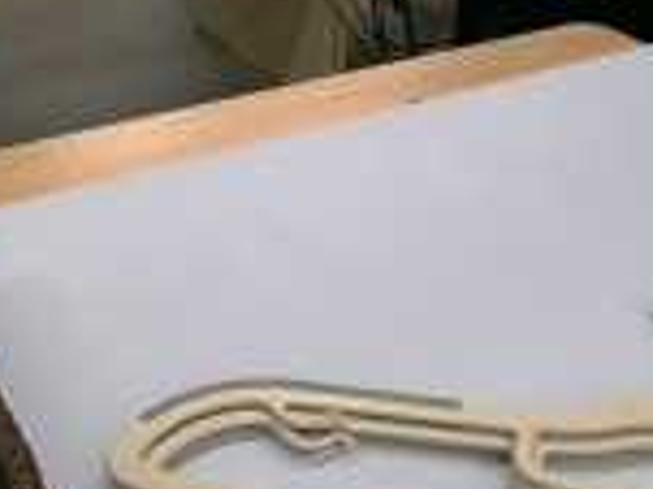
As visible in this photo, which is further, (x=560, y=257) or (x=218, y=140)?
(x=218, y=140)

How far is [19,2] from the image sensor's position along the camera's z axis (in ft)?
4.885

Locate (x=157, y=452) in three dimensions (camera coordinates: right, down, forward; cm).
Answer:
(-6.1, 7.5, 33.8)

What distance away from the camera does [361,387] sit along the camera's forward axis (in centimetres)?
38.0

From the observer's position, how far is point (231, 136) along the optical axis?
590mm

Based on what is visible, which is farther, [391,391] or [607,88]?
[607,88]

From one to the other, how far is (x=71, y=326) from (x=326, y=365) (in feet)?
0.360

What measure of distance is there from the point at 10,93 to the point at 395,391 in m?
1.714

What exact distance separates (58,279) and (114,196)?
76 millimetres

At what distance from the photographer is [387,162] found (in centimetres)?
54.0

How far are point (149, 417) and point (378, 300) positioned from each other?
12.6cm

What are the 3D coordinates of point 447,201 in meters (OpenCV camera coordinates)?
(0.065, -0.023, 0.508)

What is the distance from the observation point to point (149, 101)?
6.292 feet

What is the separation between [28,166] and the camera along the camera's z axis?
540 mm

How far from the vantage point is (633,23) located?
1421 mm

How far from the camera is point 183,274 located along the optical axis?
17.10 inches

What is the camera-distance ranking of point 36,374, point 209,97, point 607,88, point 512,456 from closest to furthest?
point 512,456 → point 36,374 → point 607,88 → point 209,97

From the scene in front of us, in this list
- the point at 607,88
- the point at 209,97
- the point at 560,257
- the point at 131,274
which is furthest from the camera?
the point at 209,97

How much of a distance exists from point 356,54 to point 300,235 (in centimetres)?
152.9

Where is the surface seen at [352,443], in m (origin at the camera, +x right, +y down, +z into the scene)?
(0.009, 0.074, 0.351)

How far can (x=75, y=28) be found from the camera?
2.230 meters

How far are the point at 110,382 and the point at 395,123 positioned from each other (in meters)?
0.282

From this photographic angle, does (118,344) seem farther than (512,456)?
Yes
